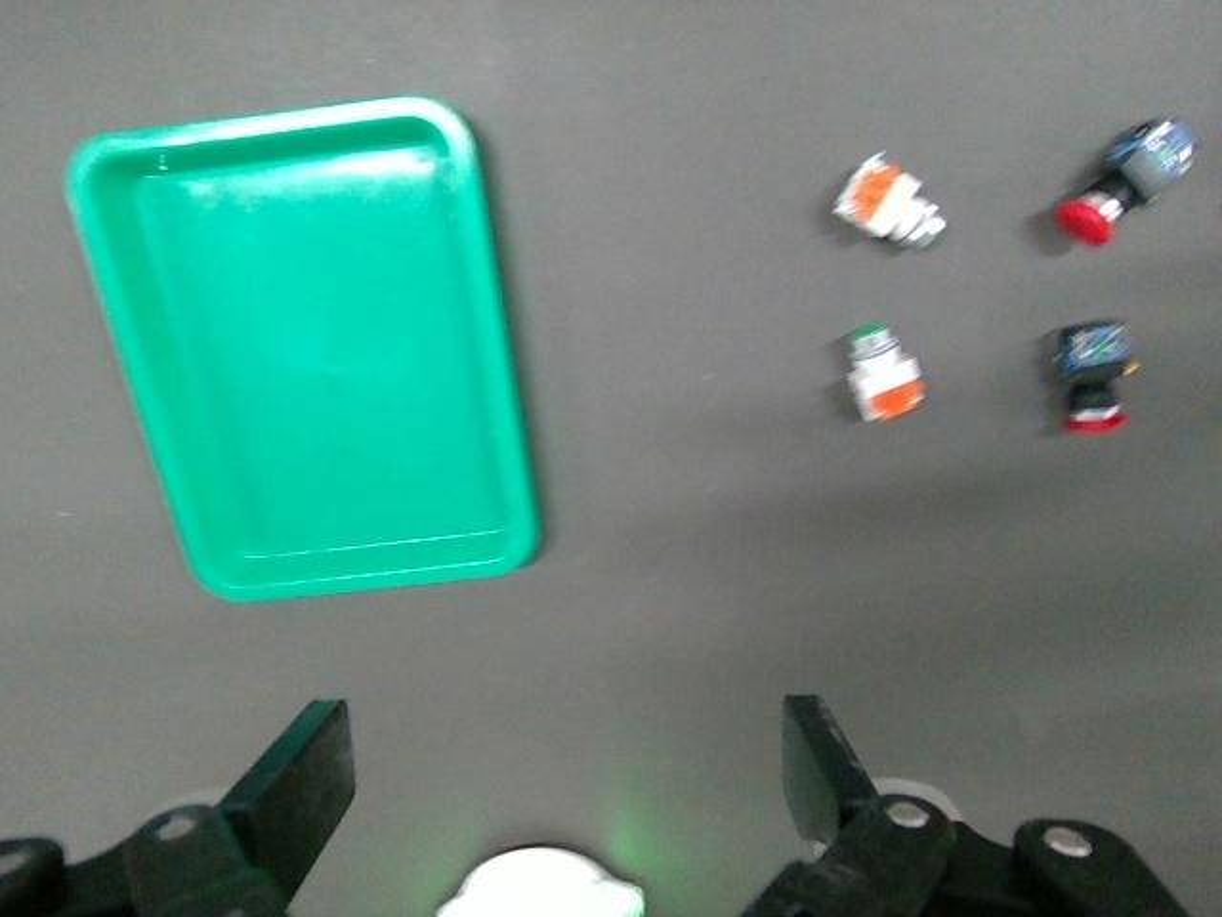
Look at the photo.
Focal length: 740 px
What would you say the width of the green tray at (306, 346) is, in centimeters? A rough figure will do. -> 27 centimeters.
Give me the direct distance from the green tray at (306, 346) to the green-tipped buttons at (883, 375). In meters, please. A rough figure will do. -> 0.41 meters.
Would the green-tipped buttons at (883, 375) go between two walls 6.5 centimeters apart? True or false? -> True.
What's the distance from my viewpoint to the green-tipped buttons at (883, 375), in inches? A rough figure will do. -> 20 inches.
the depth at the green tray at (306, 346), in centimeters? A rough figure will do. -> 53 centimeters.
